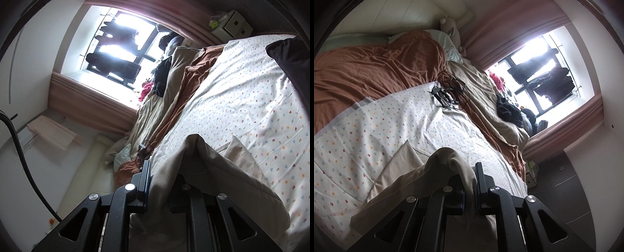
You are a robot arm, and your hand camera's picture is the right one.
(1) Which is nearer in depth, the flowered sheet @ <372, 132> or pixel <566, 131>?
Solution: The flowered sheet @ <372, 132>.
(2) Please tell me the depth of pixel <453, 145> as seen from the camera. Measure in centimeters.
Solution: 52.9 cm.
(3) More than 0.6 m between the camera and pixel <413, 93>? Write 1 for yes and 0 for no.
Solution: 0
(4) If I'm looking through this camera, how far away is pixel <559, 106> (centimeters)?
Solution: 212.5 cm.
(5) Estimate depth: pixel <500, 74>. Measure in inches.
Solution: 78.0 in.
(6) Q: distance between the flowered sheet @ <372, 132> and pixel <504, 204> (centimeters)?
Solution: 34.2 cm.
